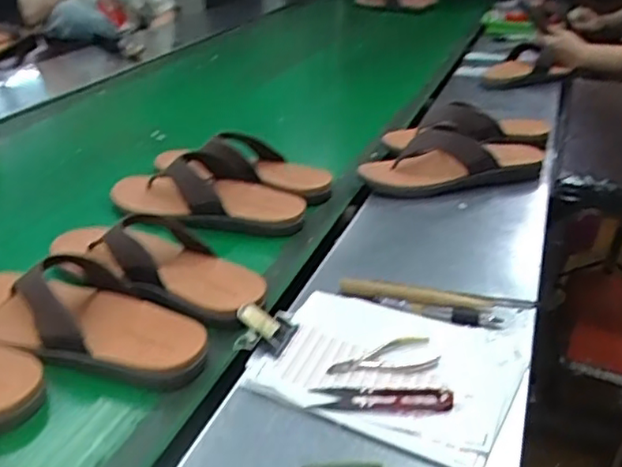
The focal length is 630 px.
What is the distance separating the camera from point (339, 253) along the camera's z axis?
0.779 m

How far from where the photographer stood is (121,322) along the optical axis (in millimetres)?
642

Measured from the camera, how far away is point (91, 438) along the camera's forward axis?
1.729 feet

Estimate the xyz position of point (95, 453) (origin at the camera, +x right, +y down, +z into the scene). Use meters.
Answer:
(-0.175, 0.179, 0.513)

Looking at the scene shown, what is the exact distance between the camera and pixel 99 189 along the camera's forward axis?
1.202 metres

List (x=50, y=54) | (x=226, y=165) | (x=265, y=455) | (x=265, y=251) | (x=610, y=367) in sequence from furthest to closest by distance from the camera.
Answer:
(x=50, y=54), (x=610, y=367), (x=226, y=165), (x=265, y=251), (x=265, y=455)

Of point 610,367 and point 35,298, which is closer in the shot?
point 35,298

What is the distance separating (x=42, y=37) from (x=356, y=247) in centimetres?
166.9

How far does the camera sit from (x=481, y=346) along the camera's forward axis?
0.604m

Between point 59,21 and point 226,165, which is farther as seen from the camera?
point 59,21

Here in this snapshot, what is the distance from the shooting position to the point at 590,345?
4.737ft

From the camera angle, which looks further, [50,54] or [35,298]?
[50,54]

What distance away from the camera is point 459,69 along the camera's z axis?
5.053 feet

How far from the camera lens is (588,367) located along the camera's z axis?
4.633 feet

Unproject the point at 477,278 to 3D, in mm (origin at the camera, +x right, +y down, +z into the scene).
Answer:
(216, 58, 814)

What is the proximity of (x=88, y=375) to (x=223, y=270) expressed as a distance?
0.193 m

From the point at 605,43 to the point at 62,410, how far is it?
1409 mm

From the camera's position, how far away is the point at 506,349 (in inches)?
23.47

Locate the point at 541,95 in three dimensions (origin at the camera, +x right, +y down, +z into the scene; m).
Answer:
(0.491, -0.293, 1.339)

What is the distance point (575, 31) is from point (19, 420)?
4.696 feet

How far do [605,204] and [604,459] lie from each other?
662mm

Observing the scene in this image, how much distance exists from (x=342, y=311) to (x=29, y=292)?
314 millimetres

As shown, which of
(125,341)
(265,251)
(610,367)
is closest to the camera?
(125,341)
